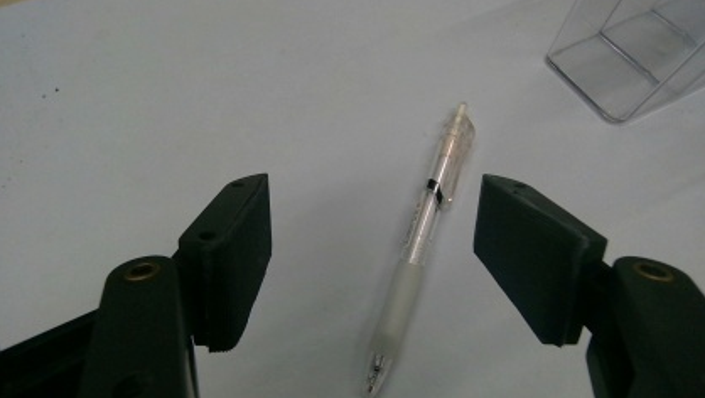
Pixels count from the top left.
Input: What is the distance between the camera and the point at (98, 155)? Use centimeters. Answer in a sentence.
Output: The camera sees the point at (98, 155) at a depth of 20.3cm.
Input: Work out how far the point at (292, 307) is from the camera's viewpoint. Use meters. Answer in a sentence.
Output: Measured from the camera, the point at (292, 307) is 0.162m away.
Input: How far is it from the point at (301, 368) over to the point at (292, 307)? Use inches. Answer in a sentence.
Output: The actual distance between the point at (301, 368) and the point at (292, 307) is close to 1.0in.
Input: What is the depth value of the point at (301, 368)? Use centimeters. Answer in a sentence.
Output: The distance from the camera to the point at (301, 368) is 15.1cm.
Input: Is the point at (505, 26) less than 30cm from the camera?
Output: yes
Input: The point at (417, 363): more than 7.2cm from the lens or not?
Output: yes
